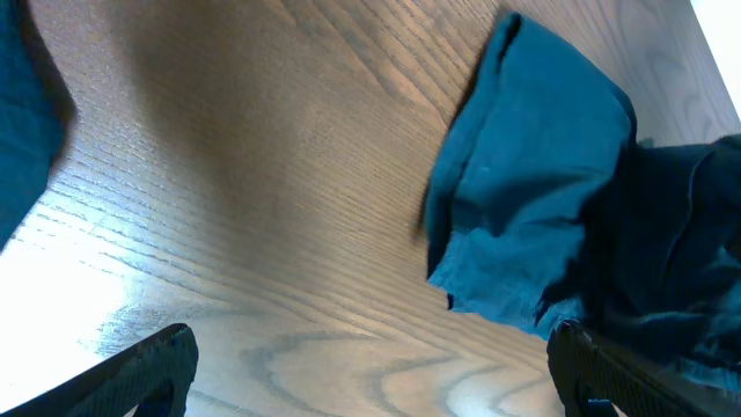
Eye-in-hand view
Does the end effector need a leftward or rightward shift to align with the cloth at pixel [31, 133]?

left

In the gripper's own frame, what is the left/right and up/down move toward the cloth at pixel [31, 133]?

left: 15.0 centimetres / up: 3.0 centimetres

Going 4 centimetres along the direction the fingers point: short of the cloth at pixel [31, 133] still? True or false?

true

